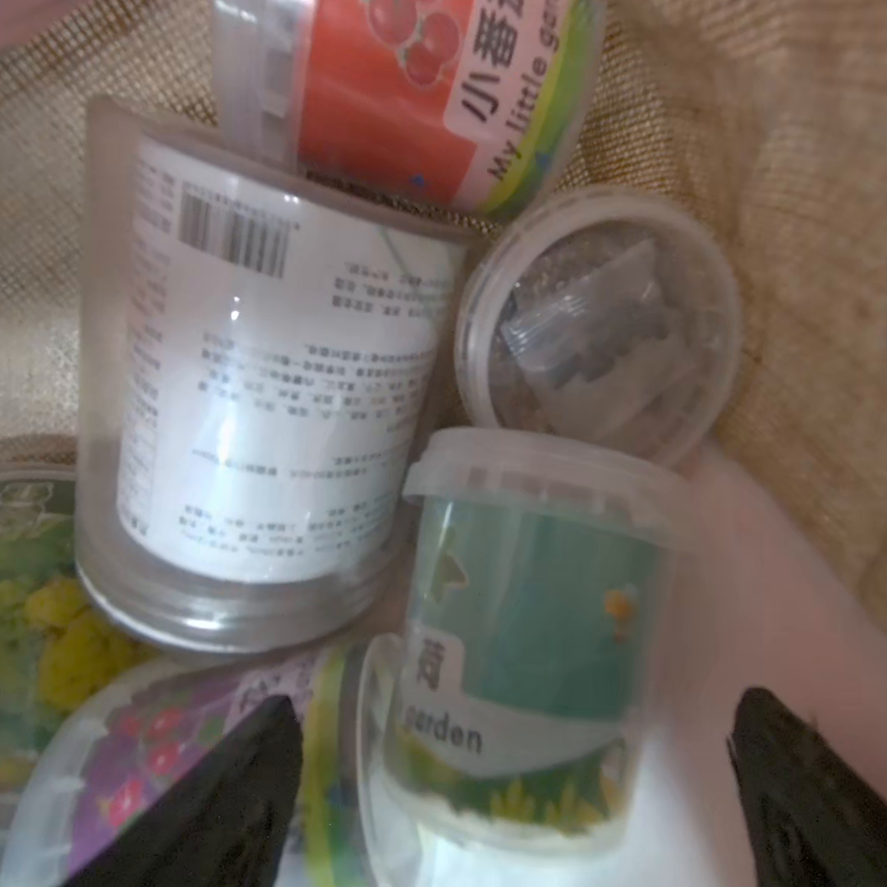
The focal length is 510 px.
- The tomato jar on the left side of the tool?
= Yes
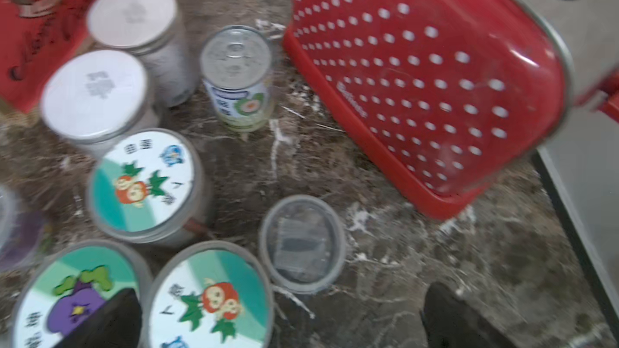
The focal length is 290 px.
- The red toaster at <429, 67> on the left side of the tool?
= No
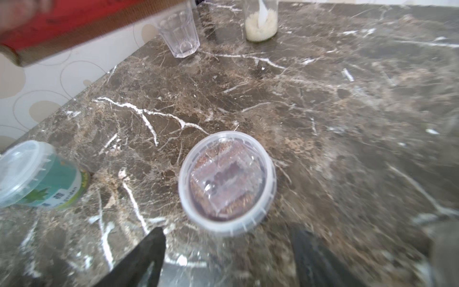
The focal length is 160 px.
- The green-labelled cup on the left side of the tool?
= Yes
